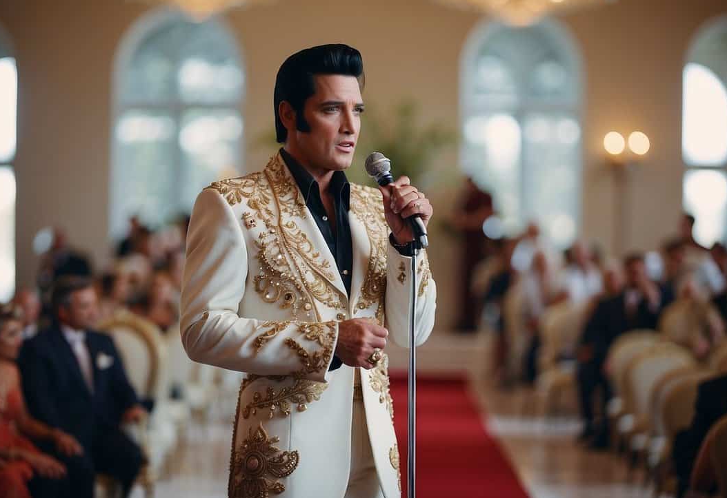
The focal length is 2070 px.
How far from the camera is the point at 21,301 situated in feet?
38.3

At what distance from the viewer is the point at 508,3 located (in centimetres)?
1994

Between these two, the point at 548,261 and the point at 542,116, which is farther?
the point at 542,116

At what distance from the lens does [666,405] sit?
10077 millimetres

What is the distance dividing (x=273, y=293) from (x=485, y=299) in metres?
21.1

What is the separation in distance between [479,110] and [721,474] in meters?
23.2

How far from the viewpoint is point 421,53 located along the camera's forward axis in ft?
97.1

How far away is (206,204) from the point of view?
191 inches

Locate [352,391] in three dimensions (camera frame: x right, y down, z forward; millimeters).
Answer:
(-27, 336, 4870)

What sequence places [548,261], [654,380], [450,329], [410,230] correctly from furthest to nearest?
[450,329], [548,261], [654,380], [410,230]

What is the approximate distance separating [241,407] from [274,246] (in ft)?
1.32

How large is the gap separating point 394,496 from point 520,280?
62.4 ft

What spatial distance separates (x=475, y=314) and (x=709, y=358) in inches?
647

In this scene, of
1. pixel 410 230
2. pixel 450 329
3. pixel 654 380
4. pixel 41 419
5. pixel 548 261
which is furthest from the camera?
pixel 450 329

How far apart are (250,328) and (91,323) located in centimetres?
558

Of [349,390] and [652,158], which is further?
[652,158]

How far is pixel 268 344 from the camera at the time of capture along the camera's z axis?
4557mm

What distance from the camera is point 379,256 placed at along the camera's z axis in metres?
5.06

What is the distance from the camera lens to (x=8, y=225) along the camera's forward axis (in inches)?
1136

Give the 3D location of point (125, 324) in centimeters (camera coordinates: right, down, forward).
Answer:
(-146, 47, 1274)

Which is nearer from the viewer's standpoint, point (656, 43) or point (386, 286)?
point (386, 286)

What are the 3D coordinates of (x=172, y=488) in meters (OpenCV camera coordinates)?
(-1.23, 1.54, 13.26)

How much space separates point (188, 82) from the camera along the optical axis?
31.1 metres
